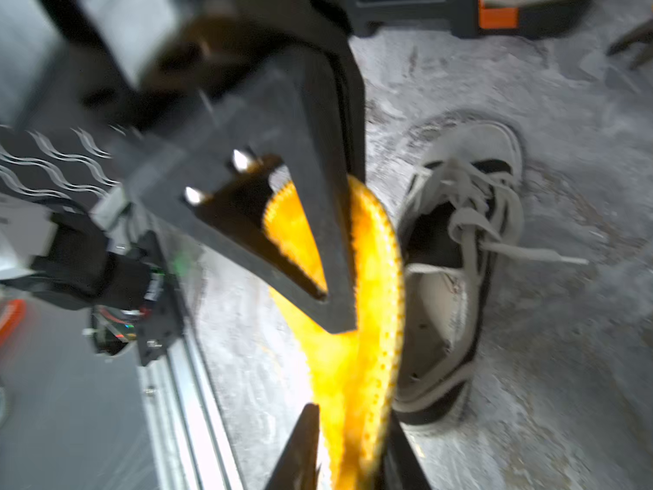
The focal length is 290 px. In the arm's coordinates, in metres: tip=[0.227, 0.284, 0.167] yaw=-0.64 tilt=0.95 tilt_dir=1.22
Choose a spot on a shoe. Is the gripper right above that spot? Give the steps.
Shoe: pixel (460, 220)
Spot straight below the gripper: (349, 419)
Gap right in the picture ≈ 0.045 m
Gap up in the picture ≈ 0.095 m
Picture right, in the arm's axes = (cos(yaw), sin(yaw)) = (cos(-0.64), sin(-0.64)) = (0.802, -0.597)
Picture up, in the arm's axes = (-sin(yaw), cos(yaw)) = (0.597, 0.802)
Move = gap right × picture right + gap up × picture up = 0.045 × (0.802, -0.597) + 0.095 × (0.597, 0.802) = (0.093, 0.049) m
Target = tip + move = (0.227, 0.284) + (0.093, 0.049) = (0.320, 0.333) m
Distance to move = √(0.093² + 0.049²) = 0.105 m
Lined up (within 0.02 m)? 0.105 ≥ 0.02, so no
